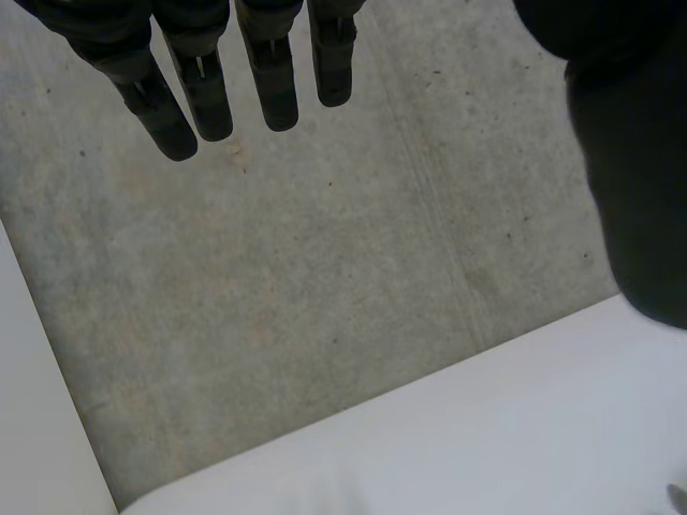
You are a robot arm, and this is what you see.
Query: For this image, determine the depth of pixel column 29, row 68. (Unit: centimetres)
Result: 56.6 cm
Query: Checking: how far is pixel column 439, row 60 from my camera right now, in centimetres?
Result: 63.9 cm
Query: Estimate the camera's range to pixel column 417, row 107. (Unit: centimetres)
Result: 63.4 cm
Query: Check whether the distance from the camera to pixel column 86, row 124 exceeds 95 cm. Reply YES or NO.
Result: NO
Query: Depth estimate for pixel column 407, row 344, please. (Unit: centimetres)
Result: 63.3 cm
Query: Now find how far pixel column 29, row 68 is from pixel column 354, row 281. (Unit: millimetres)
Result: 532 mm
